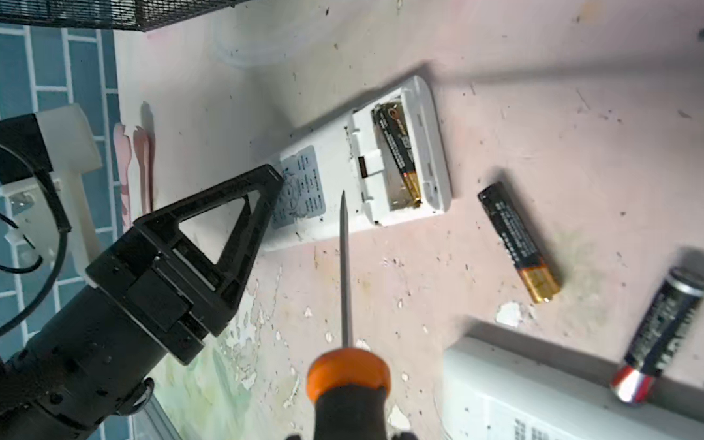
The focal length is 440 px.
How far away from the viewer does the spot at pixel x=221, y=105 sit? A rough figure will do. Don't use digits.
Thirty-five centimetres
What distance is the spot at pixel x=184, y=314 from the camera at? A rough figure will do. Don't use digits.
Twenty centimetres
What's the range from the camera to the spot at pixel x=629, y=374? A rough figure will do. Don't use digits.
Fourteen centimetres
